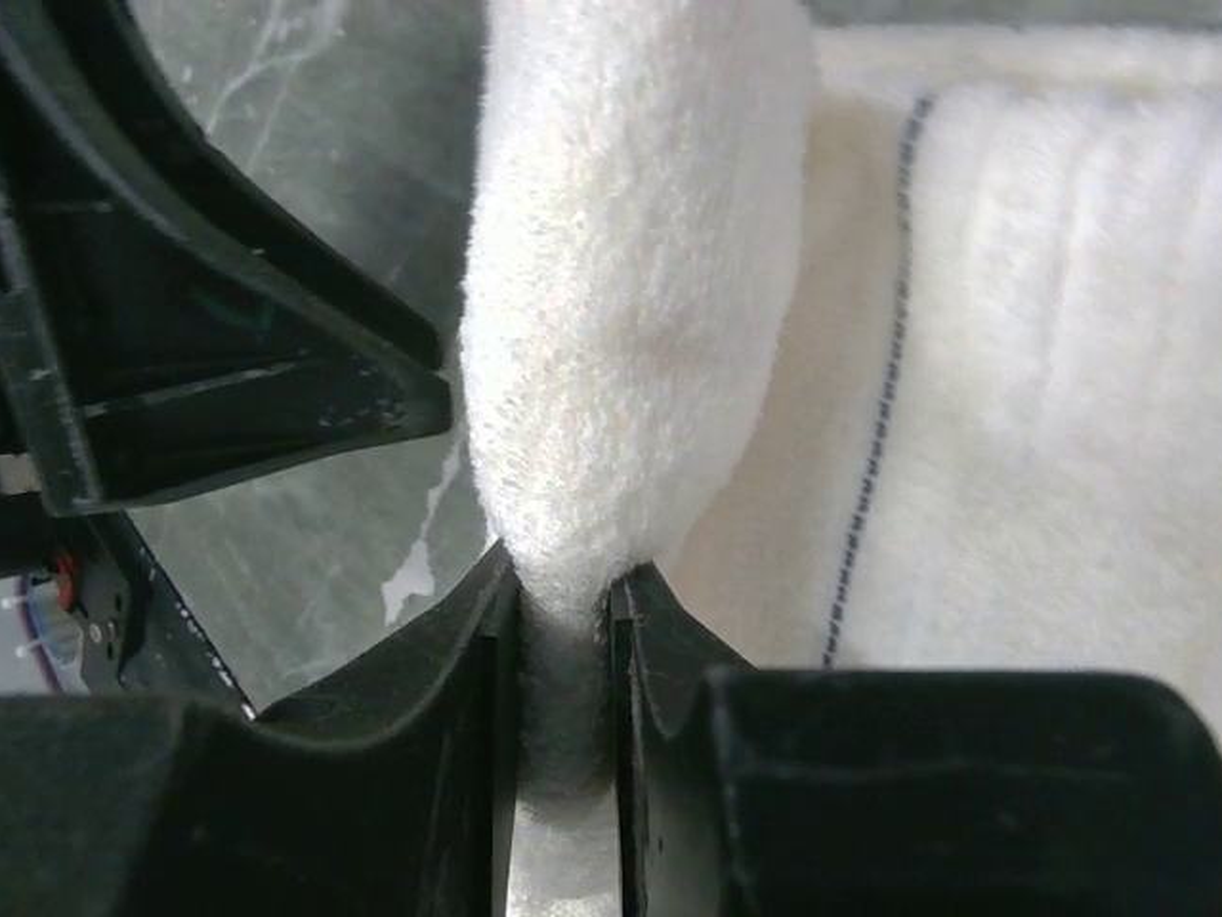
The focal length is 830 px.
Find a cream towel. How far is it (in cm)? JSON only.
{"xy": [632, 325], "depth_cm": 10.8}
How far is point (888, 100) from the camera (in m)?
0.156
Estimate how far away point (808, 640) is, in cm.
18.3
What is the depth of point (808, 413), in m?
0.175
